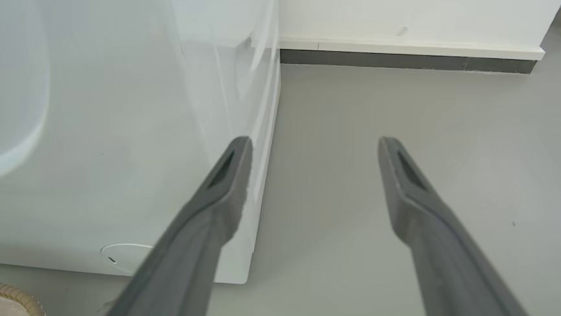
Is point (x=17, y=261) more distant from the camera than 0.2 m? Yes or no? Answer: Yes.
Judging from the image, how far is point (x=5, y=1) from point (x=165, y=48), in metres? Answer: Approx. 0.103 m.
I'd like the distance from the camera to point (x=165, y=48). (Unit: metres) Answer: Approx. 0.179 m.
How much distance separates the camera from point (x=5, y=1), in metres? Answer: Approx. 0.188 m.
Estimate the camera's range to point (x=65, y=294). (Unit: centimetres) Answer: Approx. 48.2 cm.
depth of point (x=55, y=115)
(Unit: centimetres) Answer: Approx. 22.9 cm.
